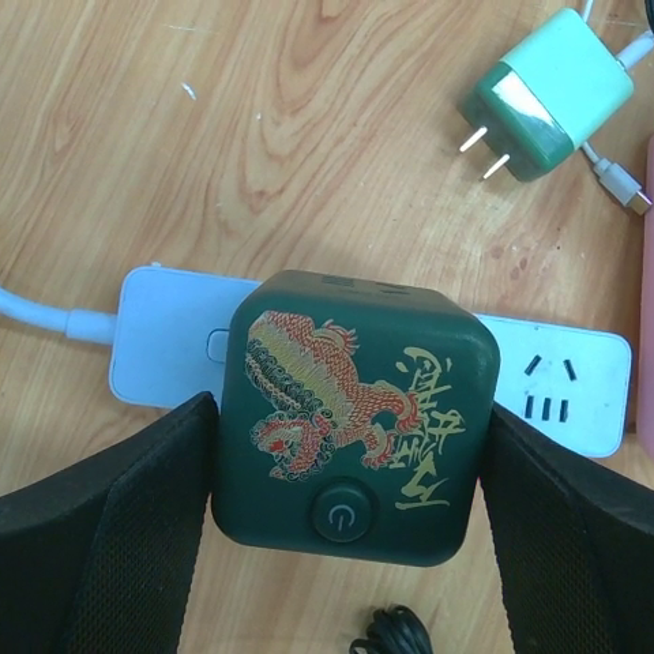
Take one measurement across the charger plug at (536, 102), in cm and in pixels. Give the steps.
Physical size ≈ 4.0 cm
Opposite edges: (500, 61), (577, 148)
Size in pixels = √((577 − 500)² + (148 − 61)²) = 116 px
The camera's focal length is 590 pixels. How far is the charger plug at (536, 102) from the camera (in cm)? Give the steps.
Depth = focal length × physical size / size in pixels = 590 × 4.0 / 116 = 20.3 cm
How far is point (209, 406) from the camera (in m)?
0.141
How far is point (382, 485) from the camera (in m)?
0.122
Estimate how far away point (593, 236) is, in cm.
23.3
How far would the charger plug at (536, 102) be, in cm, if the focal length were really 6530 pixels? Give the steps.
Depth = focal length × physical size / size in pixels = 6530 × 4.0 / 116 = 225.2 cm
